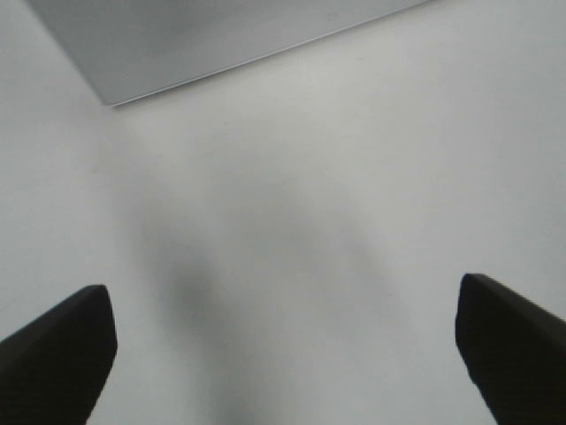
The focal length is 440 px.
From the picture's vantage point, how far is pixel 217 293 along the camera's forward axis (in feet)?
1.004

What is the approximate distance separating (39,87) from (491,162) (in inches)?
13.80

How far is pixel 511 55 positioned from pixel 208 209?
0.288 metres

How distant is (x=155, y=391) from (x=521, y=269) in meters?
0.280

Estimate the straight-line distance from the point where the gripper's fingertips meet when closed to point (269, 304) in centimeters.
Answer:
19.3

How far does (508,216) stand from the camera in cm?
34.5

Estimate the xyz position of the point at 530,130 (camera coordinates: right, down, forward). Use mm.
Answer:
(206, -52, 364)

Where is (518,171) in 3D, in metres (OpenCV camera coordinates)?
(0.191, -0.018, 0.355)

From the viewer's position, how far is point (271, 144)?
333 millimetres

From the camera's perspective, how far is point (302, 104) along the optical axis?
0.343 m

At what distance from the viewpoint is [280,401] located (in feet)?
0.969

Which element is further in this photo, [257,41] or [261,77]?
[261,77]

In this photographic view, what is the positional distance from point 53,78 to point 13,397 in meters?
0.300

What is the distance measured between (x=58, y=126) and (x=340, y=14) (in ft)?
0.725

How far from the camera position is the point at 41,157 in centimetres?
31.2

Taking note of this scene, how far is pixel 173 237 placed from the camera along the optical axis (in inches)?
12.23

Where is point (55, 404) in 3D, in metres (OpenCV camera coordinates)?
(-0.047, 0.044, 0.092)

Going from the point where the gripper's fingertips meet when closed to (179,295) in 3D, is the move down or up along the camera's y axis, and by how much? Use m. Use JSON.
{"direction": "down", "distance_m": 0.039}

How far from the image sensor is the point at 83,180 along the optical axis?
31.2 cm

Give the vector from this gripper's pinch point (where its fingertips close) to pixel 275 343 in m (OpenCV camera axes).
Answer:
(-0.004, 0.072, 0.182)

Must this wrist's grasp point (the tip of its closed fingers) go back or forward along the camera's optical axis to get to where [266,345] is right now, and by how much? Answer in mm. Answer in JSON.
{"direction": "forward", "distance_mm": 181}

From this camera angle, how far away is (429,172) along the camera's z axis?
34.4 centimetres

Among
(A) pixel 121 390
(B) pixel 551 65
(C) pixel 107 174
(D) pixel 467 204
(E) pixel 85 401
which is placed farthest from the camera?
(B) pixel 551 65

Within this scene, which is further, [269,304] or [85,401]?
[269,304]

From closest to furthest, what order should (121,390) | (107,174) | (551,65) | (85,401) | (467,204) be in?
(85,401) → (121,390) → (107,174) → (467,204) → (551,65)

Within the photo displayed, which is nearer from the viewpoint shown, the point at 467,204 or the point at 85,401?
the point at 85,401

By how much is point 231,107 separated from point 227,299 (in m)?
0.143
